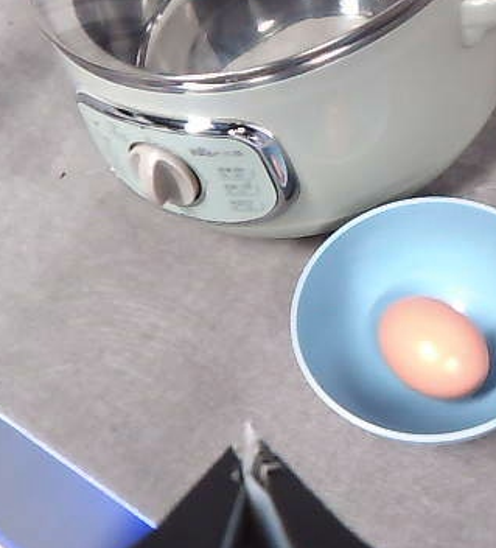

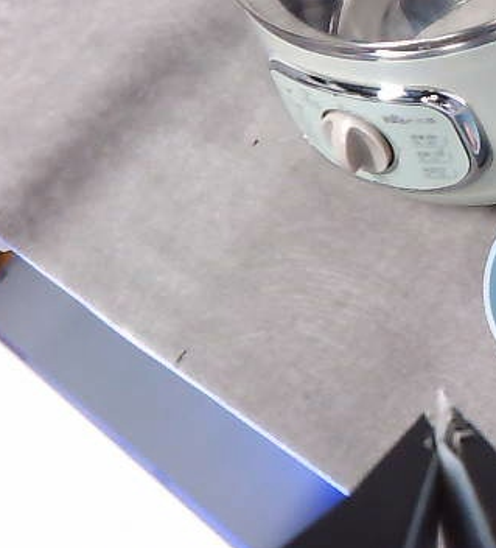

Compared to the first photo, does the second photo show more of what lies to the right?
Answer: no
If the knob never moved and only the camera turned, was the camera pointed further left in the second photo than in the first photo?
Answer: yes
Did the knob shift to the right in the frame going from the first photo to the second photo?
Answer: yes
